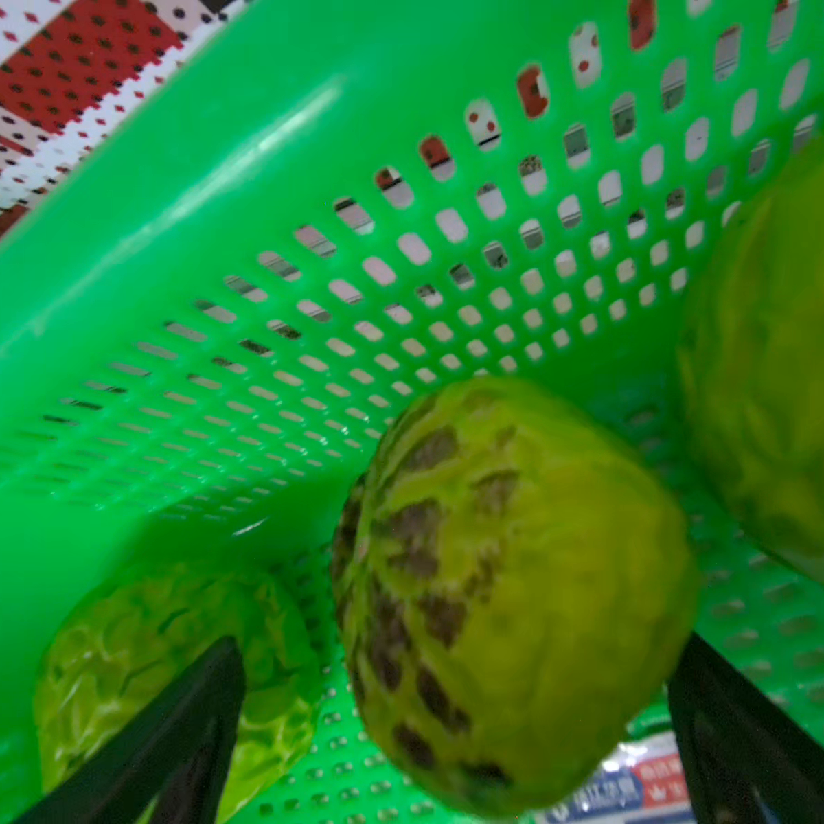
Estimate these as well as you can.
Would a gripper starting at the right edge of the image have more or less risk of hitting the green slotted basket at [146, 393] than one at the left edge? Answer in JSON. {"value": "less"}
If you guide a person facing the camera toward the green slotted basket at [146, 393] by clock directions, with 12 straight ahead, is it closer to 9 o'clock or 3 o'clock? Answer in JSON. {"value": "3 o'clock"}
